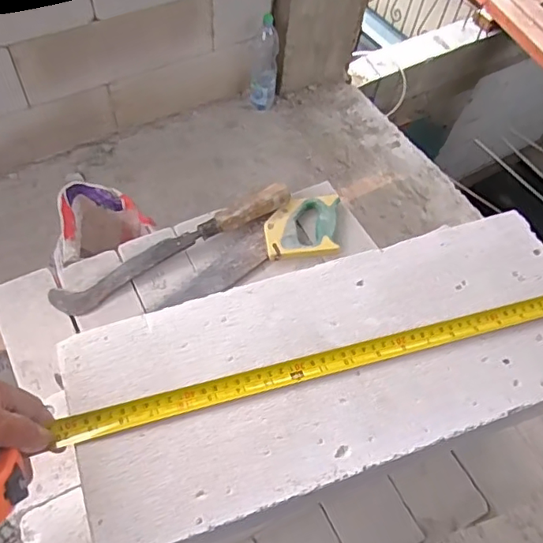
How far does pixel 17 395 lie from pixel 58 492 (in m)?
0.143

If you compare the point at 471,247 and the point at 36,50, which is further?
the point at 36,50

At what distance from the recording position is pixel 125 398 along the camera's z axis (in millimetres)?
455

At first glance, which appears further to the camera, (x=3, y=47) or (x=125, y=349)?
(x=3, y=47)

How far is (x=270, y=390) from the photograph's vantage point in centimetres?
47.4

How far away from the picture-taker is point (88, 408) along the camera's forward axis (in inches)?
17.62

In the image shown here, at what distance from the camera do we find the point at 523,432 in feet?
4.505

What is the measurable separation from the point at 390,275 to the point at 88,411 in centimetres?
30.9

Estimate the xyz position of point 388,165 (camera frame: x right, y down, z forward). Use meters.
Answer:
(0.397, -0.360, 1.858)

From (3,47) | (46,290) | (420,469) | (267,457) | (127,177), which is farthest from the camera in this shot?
(127,177)

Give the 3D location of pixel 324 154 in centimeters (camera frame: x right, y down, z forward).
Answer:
(18.3, -40.3, 188.0)

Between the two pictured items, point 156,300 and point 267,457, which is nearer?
point 267,457

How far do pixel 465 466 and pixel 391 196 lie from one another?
46.12 inches

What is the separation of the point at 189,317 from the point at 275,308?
3.20 inches

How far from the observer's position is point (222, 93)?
185.8cm

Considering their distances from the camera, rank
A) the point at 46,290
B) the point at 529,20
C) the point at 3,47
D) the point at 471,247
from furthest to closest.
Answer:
the point at 529,20
the point at 3,47
the point at 46,290
the point at 471,247

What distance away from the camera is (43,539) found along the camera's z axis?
18.99 inches

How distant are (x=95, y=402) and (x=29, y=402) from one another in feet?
0.171

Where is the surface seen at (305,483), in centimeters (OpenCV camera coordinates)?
(2.8, 17.0, 43.1)

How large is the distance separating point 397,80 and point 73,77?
1382 mm

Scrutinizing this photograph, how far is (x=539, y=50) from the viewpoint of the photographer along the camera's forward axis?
2.282 metres

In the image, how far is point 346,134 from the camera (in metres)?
1.942

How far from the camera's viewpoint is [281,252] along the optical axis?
2.919ft
